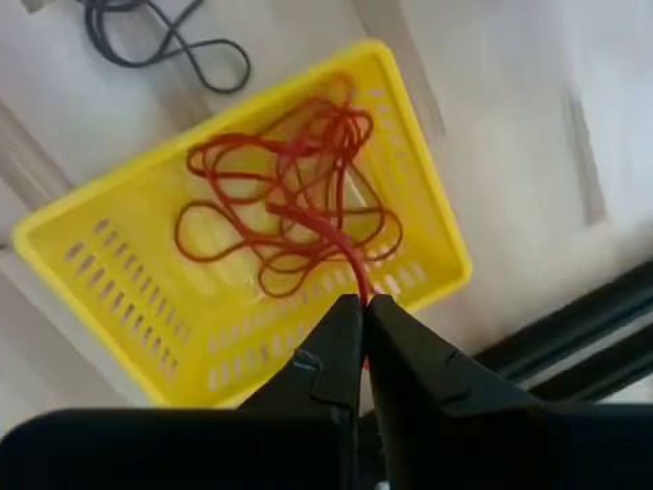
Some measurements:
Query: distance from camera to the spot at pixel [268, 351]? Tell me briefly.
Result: The spot at pixel [268, 351] is at a depth of 0.218 meters.
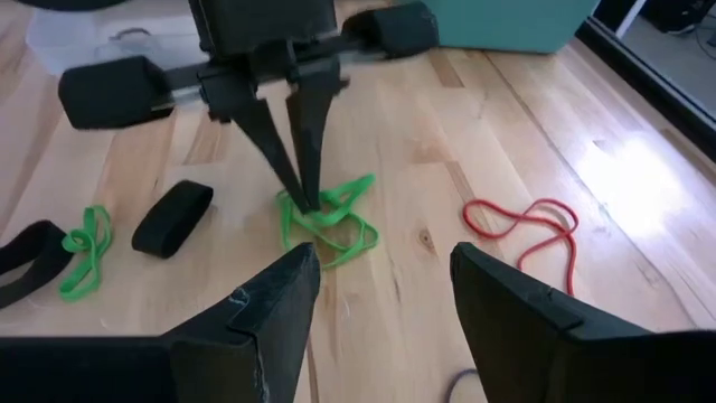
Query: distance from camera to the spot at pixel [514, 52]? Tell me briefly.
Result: The spot at pixel [514, 52] is at a depth of 0.402 meters.
